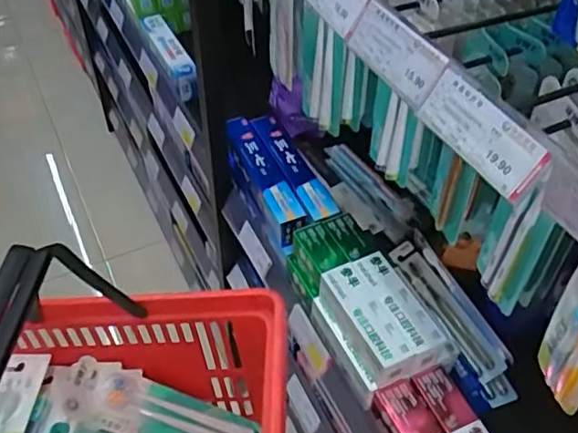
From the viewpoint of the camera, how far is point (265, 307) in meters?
0.611

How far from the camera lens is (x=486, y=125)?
0.385m

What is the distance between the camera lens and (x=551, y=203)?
368 mm

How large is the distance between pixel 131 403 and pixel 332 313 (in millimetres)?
273

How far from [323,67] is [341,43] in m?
0.041

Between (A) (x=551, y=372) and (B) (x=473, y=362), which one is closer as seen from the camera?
(A) (x=551, y=372)

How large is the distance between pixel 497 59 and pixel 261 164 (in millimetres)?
452

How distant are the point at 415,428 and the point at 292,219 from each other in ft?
1.008

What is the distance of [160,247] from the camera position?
1843 mm

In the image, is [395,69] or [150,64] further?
[150,64]

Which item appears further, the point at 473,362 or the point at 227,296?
the point at 473,362

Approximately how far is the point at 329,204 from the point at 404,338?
0.759 ft

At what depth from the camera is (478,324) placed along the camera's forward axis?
0.801 m

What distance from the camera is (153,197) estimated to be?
1.807m

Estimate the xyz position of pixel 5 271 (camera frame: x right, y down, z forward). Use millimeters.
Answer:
(-239, 46, 504)

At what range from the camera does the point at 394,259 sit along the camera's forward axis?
88.8cm

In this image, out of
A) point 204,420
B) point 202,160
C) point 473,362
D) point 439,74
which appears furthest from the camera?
point 202,160

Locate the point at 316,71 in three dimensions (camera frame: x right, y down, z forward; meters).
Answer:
(0.032, -0.170, 0.701)

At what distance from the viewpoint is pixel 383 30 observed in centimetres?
45.4

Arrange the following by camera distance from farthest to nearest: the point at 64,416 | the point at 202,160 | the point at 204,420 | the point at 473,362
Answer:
the point at 202,160, the point at 473,362, the point at 204,420, the point at 64,416

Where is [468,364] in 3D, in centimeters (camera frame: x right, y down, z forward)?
(23.4, 19.3, 77.8)

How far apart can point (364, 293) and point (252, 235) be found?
264 millimetres

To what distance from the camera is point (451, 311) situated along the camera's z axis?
819 millimetres
